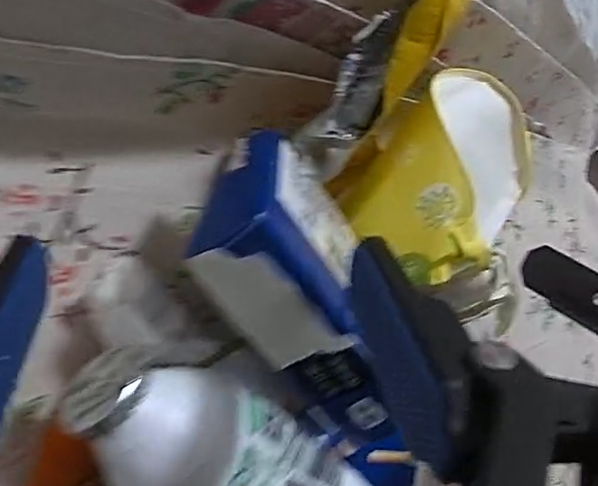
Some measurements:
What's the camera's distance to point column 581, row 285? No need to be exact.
Approximately 8 inches
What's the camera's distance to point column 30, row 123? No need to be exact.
Approximately 6 inches
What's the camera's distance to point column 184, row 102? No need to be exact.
Approximately 7 inches
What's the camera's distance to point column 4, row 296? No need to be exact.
Approximately 3 inches
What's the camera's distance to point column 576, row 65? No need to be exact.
Approximately 14 inches
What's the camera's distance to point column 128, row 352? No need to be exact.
Approximately 5 inches
